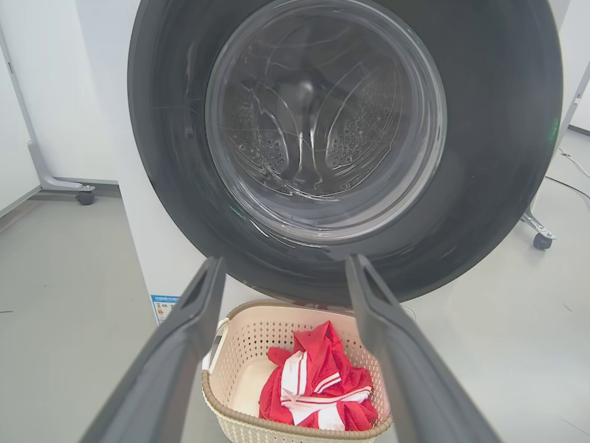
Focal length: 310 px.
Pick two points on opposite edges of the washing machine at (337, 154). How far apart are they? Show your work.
Actual size ≈ 52.5 cm
Edge pixels: (113, 154), (551, 154)
Size in the image = 551 − 113 = 438 px
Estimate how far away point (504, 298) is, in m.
0.774
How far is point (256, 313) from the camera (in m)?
0.545
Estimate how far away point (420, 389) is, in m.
0.060
